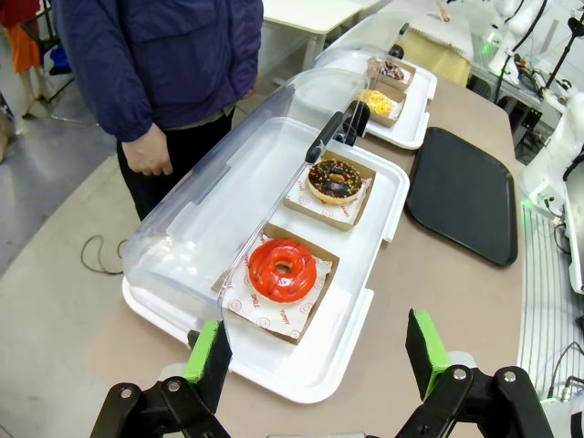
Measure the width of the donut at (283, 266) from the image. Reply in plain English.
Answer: 8.8 cm wide.
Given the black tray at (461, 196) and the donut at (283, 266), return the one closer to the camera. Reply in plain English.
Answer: The donut, by the look of it.
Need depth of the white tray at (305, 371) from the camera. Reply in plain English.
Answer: The camera is 38.6 cm from the white tray at (305, 371).
